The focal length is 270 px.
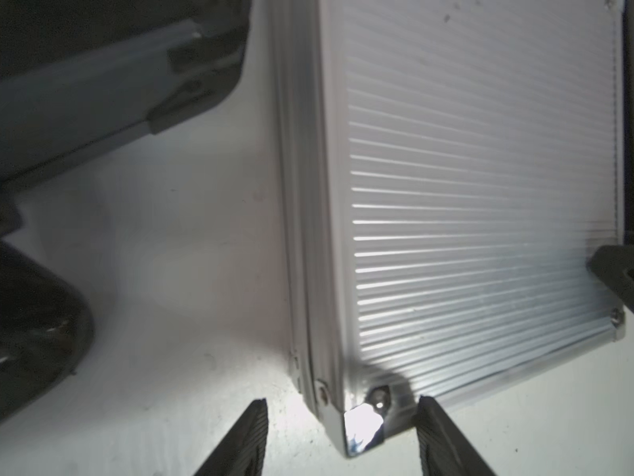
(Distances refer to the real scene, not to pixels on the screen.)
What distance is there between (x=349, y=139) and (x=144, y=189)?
8.4cm

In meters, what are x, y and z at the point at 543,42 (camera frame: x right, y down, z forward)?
(0.108, -0.087, 0.129)

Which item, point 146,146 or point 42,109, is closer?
point 42,109

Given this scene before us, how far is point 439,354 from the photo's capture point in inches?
4.02

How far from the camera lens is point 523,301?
0.400ft

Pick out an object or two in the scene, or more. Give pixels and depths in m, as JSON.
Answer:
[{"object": "silver case", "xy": [481, 206], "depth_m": 0.111}]

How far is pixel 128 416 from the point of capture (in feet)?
0.34

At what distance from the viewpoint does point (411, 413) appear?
0.10 metres

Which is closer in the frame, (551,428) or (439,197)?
(439,197)

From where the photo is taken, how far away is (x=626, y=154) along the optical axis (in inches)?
6.49

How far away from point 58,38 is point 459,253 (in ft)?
0.42

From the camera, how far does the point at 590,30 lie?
0.15 m

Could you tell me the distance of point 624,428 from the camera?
29.5cm

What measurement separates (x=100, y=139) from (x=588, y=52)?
0.23 metres

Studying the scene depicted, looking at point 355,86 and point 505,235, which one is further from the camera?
point 505,235

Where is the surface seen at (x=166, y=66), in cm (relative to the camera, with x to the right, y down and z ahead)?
(-4.0, -4.3, 7.1)

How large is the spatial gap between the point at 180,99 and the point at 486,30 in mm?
124

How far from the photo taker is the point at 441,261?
0.10 m
